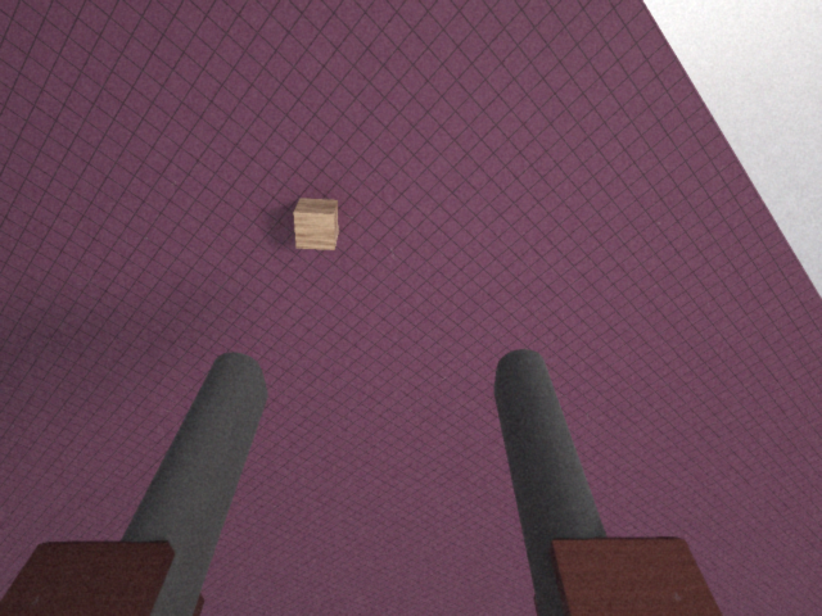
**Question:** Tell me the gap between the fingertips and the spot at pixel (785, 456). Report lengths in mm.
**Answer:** 415 mm

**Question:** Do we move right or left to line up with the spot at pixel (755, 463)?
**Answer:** right

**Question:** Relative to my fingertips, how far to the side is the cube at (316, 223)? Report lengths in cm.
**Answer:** 3.7 cm left

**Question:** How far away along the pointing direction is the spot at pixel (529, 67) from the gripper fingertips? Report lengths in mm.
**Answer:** 137 mm

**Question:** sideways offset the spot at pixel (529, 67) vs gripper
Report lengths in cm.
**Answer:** 6.3 cm right

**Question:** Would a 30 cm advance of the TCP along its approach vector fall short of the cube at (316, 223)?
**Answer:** no

